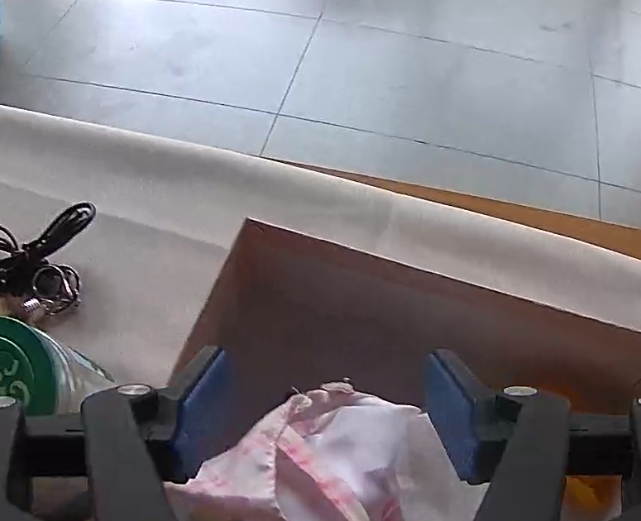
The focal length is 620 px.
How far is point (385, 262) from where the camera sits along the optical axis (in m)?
0.253

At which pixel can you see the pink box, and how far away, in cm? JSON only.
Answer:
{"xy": [399, 286], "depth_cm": 26.3}

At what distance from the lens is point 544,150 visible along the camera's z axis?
1070 millimetres

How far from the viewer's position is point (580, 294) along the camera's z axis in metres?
0.310

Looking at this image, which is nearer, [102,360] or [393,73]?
[102,360]

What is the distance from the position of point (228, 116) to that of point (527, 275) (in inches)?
34.71

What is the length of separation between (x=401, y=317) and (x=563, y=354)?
77 mm

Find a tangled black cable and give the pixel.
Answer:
[19,253]

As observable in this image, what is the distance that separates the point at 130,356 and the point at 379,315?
0.124 m

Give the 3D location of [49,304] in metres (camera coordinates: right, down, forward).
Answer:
(-0.143, 0.025, 0.303)

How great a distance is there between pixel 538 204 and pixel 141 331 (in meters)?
0.850

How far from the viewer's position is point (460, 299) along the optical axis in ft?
0.844

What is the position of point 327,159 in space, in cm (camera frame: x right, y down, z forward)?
(1.3, -17.3, 104.9)

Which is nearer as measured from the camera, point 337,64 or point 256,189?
point 256,189

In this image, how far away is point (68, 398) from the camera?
20.9 cm

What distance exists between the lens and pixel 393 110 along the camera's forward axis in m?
1.114

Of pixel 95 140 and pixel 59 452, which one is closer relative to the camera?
pixel 59 452

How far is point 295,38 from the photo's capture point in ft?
4.010

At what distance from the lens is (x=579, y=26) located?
126.5cm
